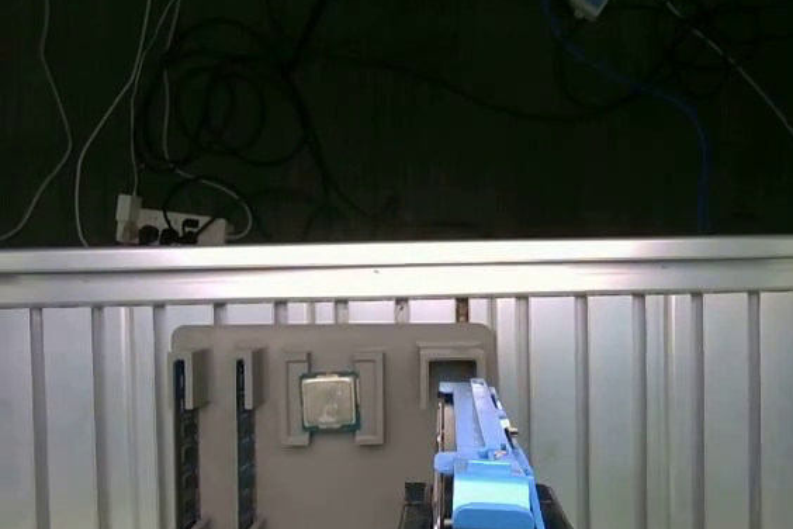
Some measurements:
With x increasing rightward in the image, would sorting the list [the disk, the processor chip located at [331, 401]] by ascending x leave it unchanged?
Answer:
no
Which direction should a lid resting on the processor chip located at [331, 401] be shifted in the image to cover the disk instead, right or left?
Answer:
right
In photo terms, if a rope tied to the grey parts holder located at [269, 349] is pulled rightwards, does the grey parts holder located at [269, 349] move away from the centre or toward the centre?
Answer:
toward the centre
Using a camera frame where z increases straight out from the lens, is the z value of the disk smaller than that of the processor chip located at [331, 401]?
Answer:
yes
